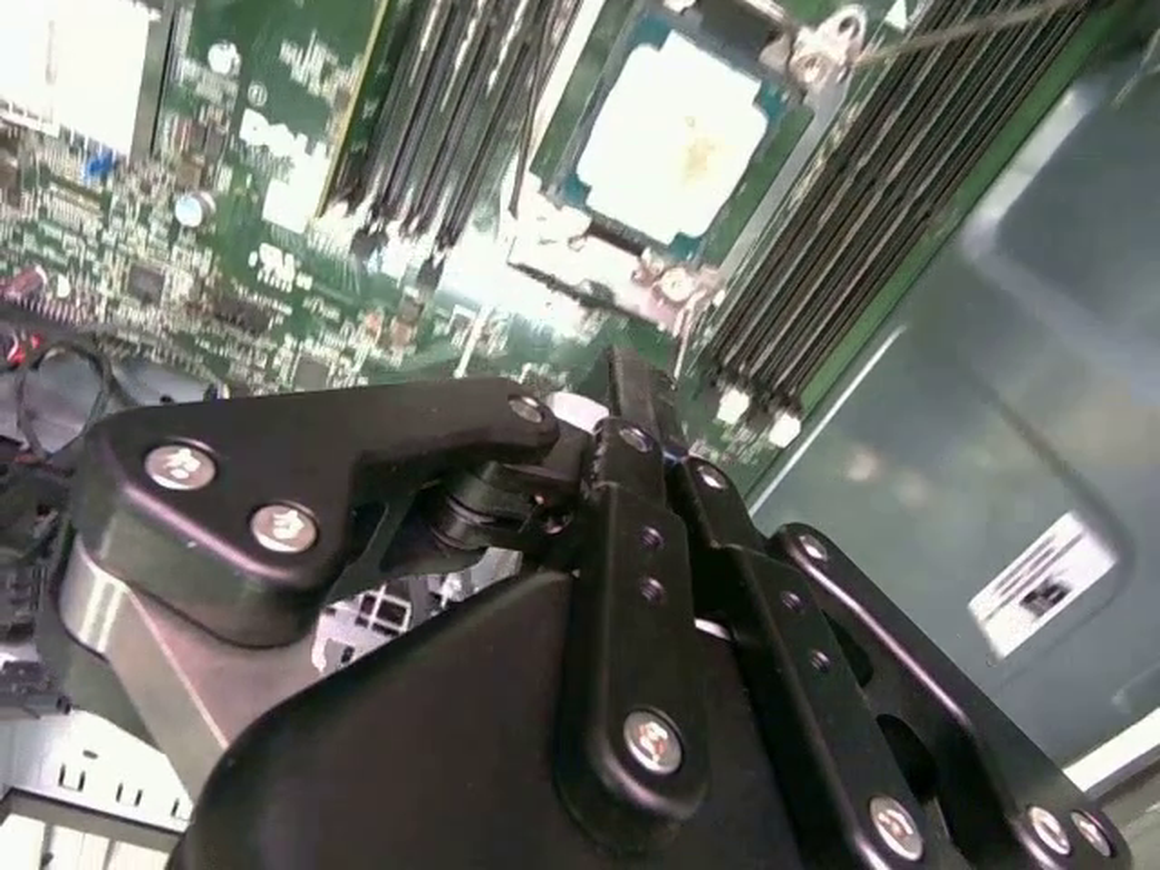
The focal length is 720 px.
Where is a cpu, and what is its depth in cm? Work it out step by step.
Position in the image: (673, 133)
Opposite edges: (604, 104), (741, 176)
Size in pixels = sqrt((741 - 604)^2 + (176 - 104)^2) = 155 px
Actual size ≈ 4.4 cm
Depth = focal length * actual size / size in pixels = 720 * 4.4 / 155 = 20.4 cm
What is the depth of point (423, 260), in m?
0.225
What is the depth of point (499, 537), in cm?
11.0
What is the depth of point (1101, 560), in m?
0.139
